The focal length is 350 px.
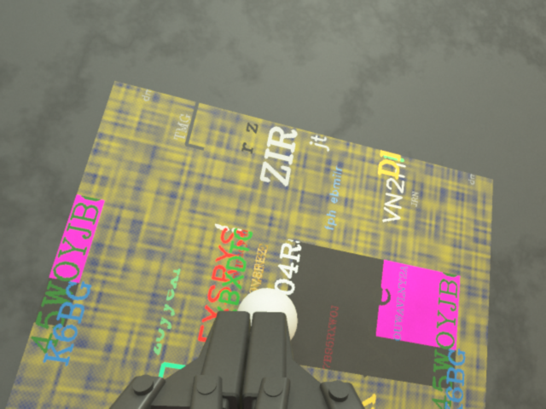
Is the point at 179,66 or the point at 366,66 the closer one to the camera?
the point at 179,66

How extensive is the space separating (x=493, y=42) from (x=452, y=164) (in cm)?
15.3

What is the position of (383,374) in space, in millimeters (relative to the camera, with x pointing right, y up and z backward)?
(87, -134, -272)

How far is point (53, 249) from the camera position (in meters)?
0.247

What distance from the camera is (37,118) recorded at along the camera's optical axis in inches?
10.37

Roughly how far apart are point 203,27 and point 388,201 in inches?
8.80

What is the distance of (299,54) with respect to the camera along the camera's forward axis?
1.041 feet

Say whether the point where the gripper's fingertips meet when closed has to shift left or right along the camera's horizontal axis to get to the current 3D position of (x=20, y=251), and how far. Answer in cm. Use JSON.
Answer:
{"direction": "left", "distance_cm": 17.1}

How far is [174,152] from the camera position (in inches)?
10.89

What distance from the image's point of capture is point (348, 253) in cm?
28.7

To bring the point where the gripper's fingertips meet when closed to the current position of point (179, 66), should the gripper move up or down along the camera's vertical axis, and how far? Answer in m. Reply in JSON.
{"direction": "up", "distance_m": 0.157}

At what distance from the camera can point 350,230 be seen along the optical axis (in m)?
0.291

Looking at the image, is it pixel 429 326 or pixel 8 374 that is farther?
pixel 429 326

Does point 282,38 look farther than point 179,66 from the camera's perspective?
Yes

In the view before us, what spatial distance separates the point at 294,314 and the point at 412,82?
249 mm

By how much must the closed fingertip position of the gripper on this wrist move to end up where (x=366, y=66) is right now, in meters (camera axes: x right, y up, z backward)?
(0.095, 0.171, -0.220)

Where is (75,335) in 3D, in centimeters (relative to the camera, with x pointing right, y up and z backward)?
(-13.6, -9.0, -23.8)

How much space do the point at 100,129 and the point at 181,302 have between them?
0.148m

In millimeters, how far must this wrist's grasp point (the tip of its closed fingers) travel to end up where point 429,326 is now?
232

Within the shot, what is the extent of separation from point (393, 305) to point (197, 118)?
223 mm

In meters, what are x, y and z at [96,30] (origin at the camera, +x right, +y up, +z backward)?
(-0.146, 0.144, -0.286)

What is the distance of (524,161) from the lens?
0.341 metres

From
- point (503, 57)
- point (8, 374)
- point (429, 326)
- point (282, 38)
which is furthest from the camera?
point (503, 57)

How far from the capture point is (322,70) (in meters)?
0.319

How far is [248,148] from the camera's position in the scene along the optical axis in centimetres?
28.9

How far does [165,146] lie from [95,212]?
0.072 m

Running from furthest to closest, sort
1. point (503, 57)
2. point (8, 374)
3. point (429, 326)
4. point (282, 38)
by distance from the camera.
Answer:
point (503, 57) → point (282, 38) → point (429, 326) → point (8, 374)
